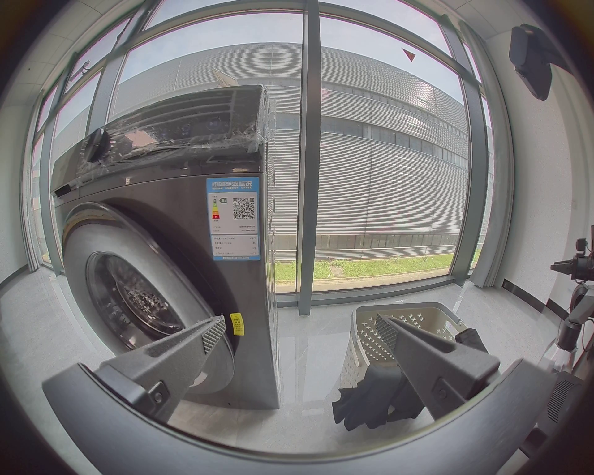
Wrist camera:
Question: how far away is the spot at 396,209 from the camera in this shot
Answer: I'd estimate 927 millimeters.

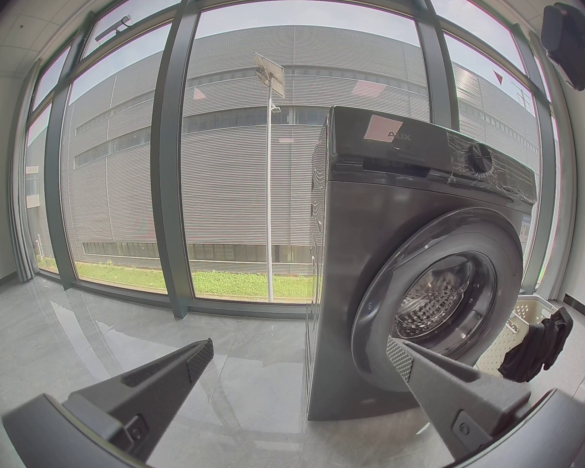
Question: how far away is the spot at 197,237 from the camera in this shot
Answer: I'd estimate 1002 millimeters.

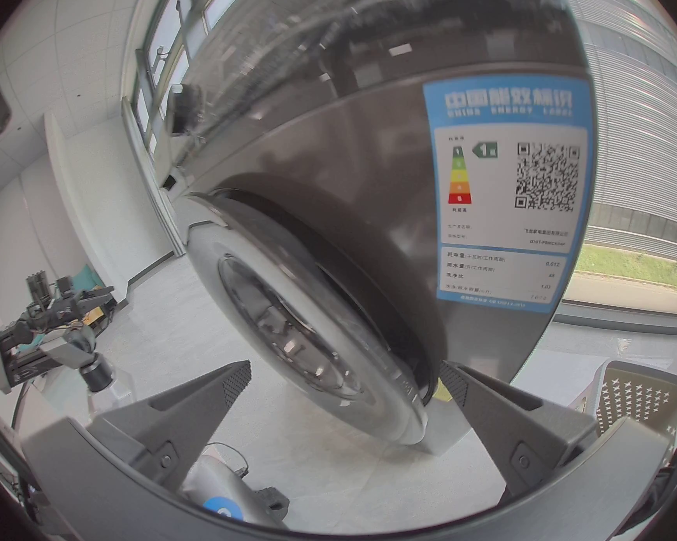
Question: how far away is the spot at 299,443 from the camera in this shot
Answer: I'd estimate 520 millimeters.

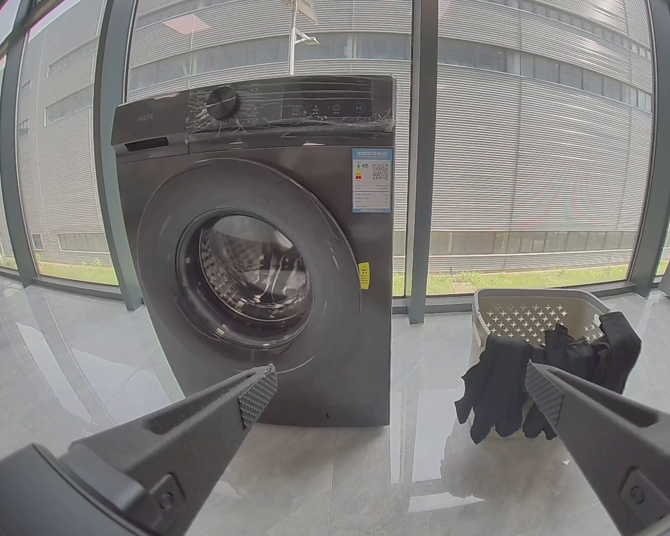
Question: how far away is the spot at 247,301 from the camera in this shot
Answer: I'd estimate 650 millimeters.

